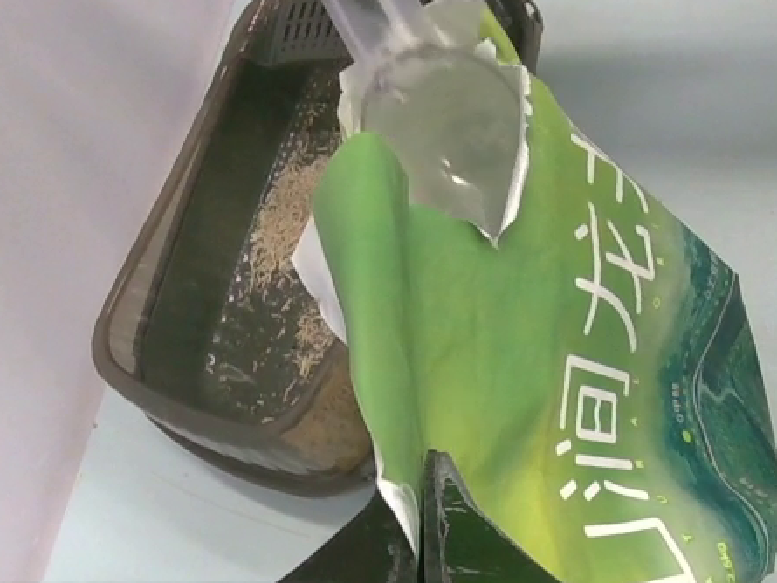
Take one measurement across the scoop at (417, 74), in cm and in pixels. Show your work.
Real size ≈ 3.2 cm
Opposite edges: (361, 114), (456, 47)
Size in the image = √((456 − 361)² + (114 − 47)²) = 116 px
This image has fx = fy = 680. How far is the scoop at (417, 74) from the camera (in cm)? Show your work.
Depth = focal length × real size ÷ size in the image = 680 × 3.2 ÷ 116 = 18.8 cm
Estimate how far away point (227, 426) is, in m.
0.388
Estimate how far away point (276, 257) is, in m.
0.552
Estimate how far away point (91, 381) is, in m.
0.635
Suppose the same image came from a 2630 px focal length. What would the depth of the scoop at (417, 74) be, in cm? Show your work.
Depth = focal length × real size ÷ size in the image = 2630 × 3.2 ÷ 116 = 72.6 cm
